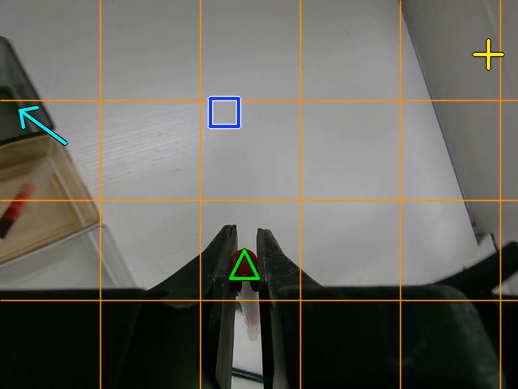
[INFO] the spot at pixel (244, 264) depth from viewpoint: 11.3cm
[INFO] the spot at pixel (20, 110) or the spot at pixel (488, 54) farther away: the spot at pixel (488, 54)
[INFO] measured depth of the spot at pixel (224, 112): 41.8cm
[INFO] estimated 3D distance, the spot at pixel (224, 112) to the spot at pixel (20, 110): 21.8cm
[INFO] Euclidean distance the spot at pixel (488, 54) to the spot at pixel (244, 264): 88.6cm
